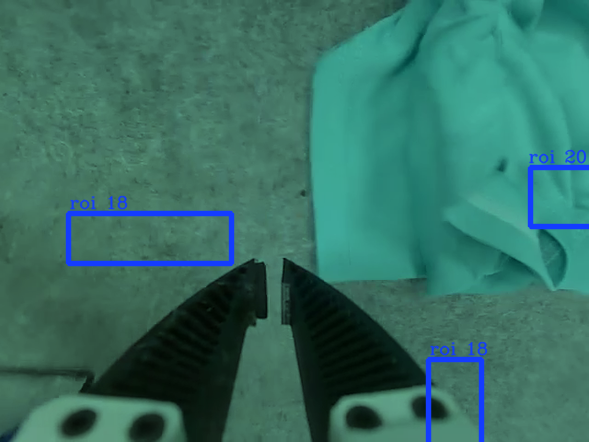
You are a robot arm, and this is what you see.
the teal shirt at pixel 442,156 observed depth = 178 millimeters
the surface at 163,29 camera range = 154 millimeters
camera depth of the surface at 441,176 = 182 millimeters
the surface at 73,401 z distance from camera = 74 millimeters
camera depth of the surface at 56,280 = 198 millimeters
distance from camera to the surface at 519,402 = 265 millimeters
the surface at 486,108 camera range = 174 millimeters
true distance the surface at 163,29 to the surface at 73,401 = 129 millimeters
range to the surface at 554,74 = 173 millimeters
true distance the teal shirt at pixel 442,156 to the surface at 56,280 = 185 millimeters
